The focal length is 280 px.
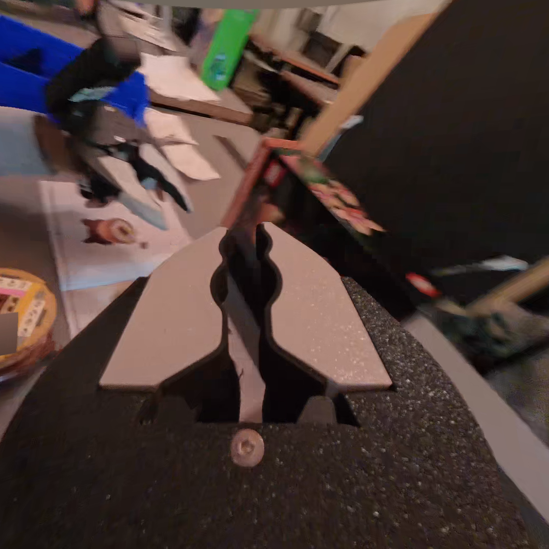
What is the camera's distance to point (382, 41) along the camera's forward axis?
0.377 metres

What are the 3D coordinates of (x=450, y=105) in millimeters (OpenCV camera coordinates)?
(198, -196, 331)

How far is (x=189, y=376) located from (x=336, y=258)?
238mm

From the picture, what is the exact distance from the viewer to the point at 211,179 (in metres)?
0.576

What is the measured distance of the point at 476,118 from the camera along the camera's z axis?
1.046 ft

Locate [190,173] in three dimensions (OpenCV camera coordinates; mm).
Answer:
(-174, -208, 548)

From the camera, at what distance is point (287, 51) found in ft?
7.660

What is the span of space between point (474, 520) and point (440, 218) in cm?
34.9

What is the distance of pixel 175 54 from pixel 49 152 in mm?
927

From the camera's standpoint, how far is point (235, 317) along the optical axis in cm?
38.7

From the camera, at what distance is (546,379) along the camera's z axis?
2177 mm

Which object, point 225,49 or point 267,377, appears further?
point 225,49

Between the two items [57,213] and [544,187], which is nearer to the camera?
[544,187]

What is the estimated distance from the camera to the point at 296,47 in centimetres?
389.5

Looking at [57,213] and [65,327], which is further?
[57,213]

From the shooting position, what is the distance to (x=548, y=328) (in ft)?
9.145

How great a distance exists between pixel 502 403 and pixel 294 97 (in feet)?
7.865
